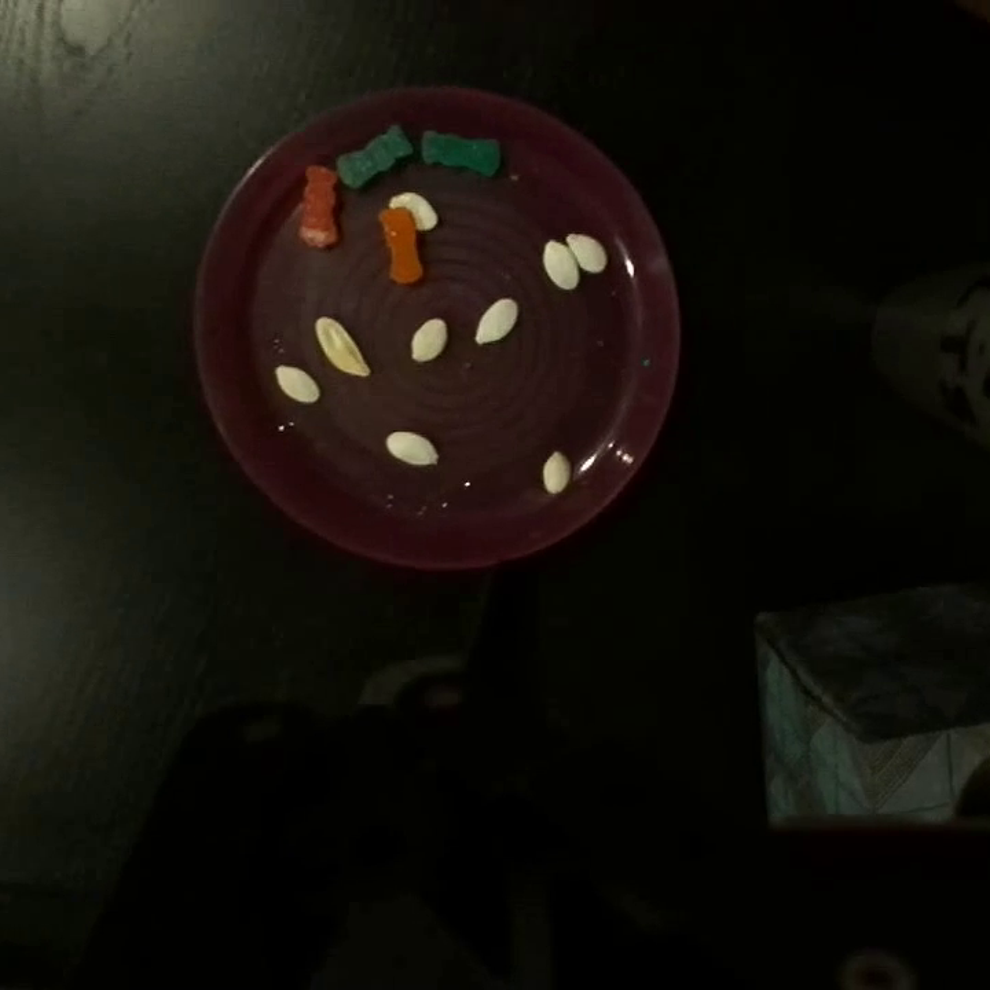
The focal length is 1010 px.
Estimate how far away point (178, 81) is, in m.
0.384
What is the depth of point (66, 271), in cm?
39.4
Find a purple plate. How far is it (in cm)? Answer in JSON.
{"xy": [524, 396], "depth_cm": 42.2}
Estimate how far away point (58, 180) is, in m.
0.386
